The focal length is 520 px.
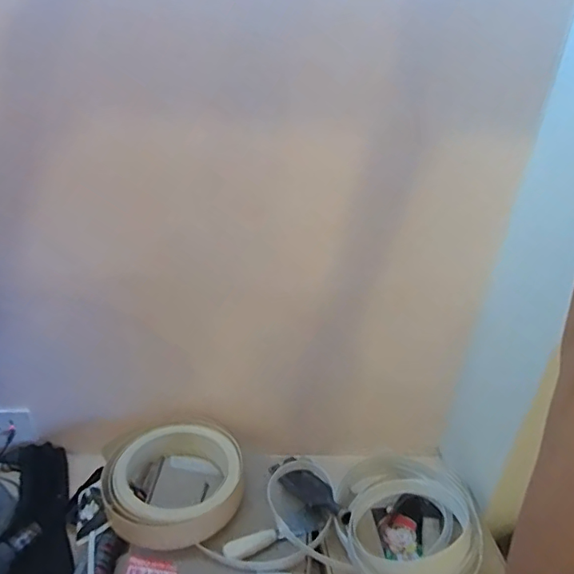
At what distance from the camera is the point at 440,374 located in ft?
2.92

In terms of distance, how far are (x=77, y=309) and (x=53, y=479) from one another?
0.997 ft

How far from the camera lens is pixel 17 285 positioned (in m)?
0.80

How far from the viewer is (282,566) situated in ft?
2.45

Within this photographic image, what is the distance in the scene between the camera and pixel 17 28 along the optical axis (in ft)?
2.01

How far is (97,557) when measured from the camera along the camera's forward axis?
76.4 cm

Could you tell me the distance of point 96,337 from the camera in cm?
90.6

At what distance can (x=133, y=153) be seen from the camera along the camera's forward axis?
75.7 centimetres

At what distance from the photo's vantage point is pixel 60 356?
0.90m

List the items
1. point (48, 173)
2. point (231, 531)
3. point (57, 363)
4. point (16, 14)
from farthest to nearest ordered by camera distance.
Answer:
point (57, 363) → point (231, 531) → point (48, 173) → point (16, 14)

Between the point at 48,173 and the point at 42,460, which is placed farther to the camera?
the point at 42,460

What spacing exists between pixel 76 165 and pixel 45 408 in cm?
44.6

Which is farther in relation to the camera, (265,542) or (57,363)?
(57,363)

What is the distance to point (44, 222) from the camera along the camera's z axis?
76.8 cm

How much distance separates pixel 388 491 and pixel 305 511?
0.14 meters

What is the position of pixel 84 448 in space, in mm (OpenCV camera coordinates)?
(-380, 302, 972)

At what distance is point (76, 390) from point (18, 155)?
0.43 m

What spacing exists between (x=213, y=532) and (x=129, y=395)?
30.4 centimetres

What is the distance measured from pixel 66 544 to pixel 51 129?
2.071ft

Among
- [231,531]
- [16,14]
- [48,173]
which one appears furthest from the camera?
[231,531]

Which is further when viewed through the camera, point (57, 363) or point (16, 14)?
point (57, 363)

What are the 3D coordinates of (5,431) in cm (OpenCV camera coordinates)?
(-48.9, 25.0, 89.9)

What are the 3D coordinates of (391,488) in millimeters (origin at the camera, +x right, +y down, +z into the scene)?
(162, 311, 803)
